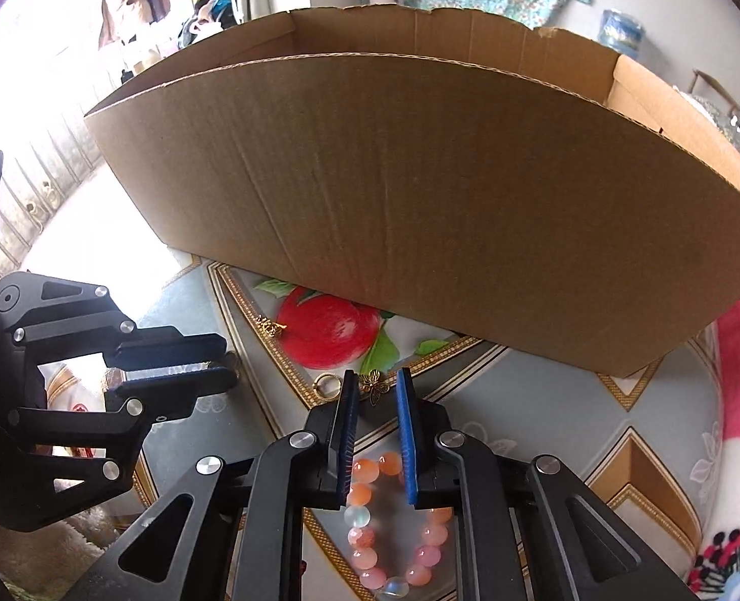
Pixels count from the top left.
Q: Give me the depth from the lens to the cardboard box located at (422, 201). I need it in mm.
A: Approximately 76 millimeters
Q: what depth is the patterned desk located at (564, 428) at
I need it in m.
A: Approximately 0.107 meters
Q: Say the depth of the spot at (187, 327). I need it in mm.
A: Approximately 148 millimeters
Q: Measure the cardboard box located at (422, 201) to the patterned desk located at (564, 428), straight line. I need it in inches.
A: Approximately 4.4 inches
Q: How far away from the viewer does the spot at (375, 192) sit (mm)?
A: Approximately 79 millimeters
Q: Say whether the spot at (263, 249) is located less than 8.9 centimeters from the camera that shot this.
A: No
